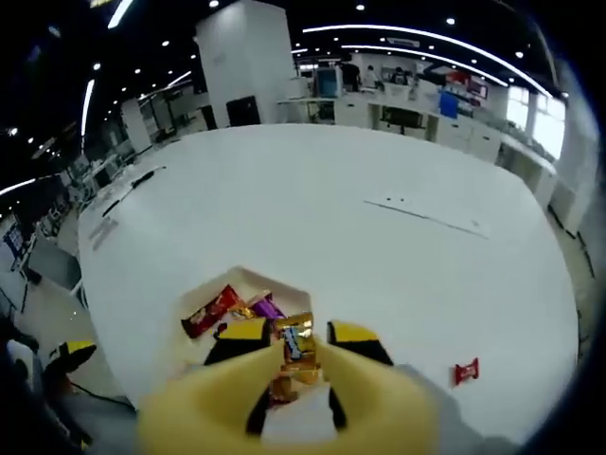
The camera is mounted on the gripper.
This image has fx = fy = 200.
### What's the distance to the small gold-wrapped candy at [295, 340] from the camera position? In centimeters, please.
11 centimeters.

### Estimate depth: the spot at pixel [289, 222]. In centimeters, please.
39 centimeters.

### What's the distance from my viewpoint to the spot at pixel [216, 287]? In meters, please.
0.26 meters.

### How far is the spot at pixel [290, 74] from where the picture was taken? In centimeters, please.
248 centimeters.

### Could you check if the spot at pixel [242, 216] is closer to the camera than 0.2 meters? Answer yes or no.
No.

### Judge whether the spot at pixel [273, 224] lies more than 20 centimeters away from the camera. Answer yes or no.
Yes.

